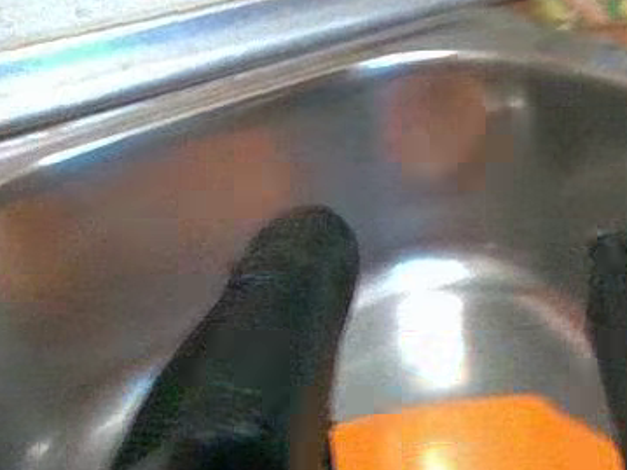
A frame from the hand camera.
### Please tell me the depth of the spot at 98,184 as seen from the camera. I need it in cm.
Estimated at 33.6 cm.

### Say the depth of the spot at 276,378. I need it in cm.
Roughly 6.6 cm.

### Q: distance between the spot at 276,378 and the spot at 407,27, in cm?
36.0 cm

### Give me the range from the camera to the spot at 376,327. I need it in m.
Maybe 0.413 m.

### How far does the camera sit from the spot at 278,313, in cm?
It's 7.5 cm away.

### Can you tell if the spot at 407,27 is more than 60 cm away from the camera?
No

